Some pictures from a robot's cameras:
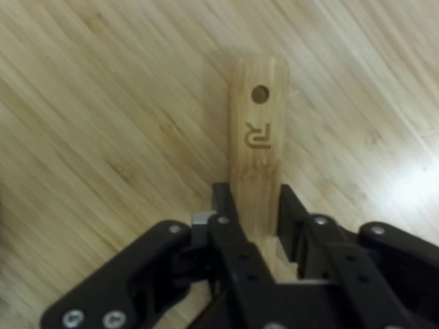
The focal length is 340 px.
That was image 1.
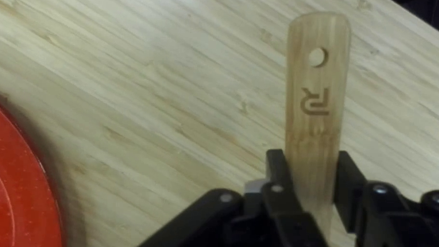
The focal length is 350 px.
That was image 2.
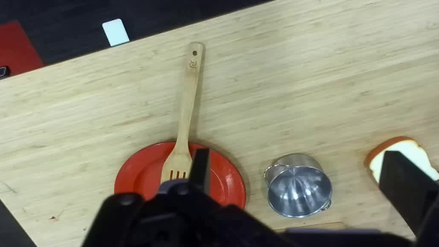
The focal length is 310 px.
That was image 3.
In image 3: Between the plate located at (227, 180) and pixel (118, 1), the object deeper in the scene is pixel (118, 1).
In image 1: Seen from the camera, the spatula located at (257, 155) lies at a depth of 0.150 metres.
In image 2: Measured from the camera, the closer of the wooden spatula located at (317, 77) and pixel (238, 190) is the wooden spatula located at (317, 77).
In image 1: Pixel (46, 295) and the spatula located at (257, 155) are 0.135 metres apart.
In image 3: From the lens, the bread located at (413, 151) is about 0.554 metres away.
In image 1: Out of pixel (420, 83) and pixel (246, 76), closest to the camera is pixel (246, 76).
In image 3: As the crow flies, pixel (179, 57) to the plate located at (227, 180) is 0.259 metres.
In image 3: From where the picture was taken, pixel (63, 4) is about 1.248 metres away.
